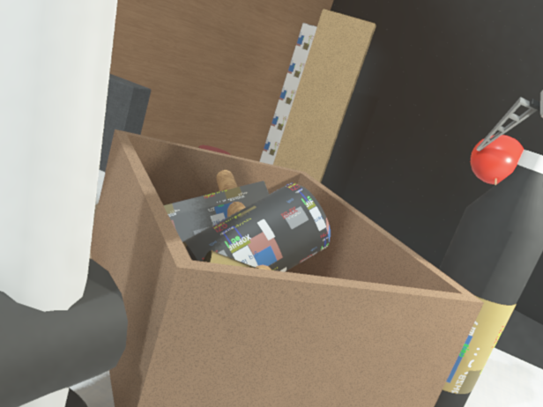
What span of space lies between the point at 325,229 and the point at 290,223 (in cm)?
3.6

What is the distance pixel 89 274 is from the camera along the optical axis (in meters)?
0.350

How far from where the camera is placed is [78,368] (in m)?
0.329

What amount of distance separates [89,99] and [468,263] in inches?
16.59

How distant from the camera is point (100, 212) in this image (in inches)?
27.46

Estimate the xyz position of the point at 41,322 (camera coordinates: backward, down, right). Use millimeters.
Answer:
(-304, 71, -136)

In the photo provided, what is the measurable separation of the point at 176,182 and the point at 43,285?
0.445 metres

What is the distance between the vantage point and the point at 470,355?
563 millimetres

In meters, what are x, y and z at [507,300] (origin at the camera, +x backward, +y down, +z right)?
(-0.549, 0.103, 0.249)

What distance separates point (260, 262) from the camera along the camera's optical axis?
46.3 cm

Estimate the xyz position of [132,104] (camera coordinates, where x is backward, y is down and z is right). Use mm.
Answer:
(-1933, -368, -517)

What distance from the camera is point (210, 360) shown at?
0.394m

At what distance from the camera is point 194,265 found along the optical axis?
1.200 feet

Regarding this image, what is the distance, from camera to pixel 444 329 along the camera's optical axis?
481mm

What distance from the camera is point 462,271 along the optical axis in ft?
1.823
